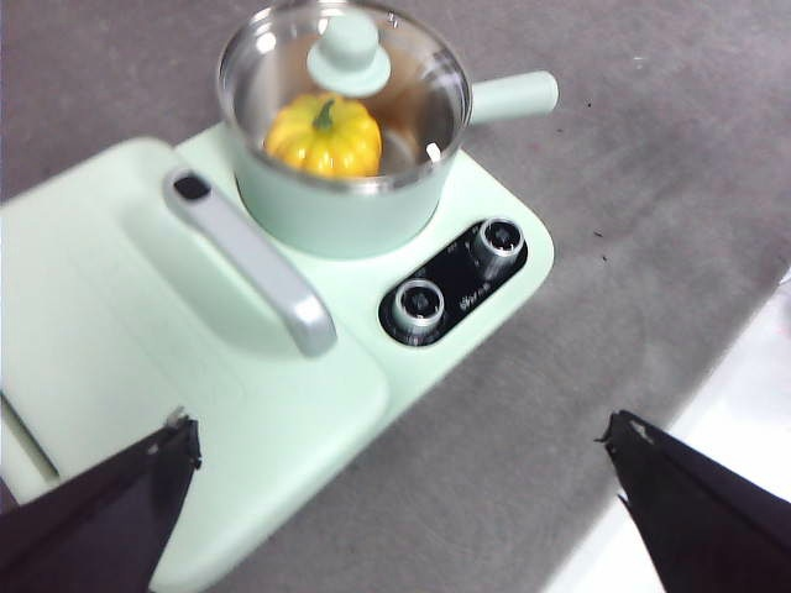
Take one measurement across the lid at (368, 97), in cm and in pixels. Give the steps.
Physical size ≈ 15.5 cm
Opposite edges: (220, 69), (469, 117)
Apparent size = sqrt((469 - 220)^2 + (117 - 69)^2) = 254 px
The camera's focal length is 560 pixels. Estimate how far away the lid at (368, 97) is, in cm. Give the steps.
Distance from the camera = focal length * physical size / apparent size = 560 * 15.5 / 254 = 34.2 cm
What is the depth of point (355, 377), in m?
0.334
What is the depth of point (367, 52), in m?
0.317
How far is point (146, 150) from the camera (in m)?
0.380
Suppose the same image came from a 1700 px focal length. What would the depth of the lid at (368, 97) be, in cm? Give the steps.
Distance from the camera = focal length * physical size / apparent size = 1700 * 15.5 / 254 = 103.7 cm
